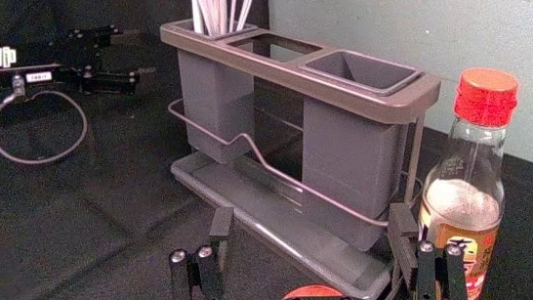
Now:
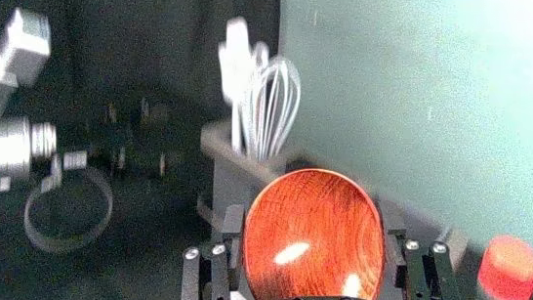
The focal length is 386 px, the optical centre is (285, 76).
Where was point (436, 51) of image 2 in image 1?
out of view
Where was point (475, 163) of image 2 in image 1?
hidden
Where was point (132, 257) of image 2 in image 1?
[112, 170]
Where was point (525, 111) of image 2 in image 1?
[525, 12]
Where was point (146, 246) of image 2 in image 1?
[127, 161]
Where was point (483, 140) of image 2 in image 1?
[483, 50]
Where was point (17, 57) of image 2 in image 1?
out of view
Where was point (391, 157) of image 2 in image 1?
hidden
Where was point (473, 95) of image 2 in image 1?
[470, 3]
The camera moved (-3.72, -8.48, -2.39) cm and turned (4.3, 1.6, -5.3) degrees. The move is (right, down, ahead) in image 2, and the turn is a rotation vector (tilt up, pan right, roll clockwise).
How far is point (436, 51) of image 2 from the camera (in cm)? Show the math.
In image 1: out of view, so can't triangulate
Estimated depth ≈ 76.2 cm
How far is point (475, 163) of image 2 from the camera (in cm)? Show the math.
In image 1: hidden, so can't triangulate
Estimated depth ≈ 75.3 cm
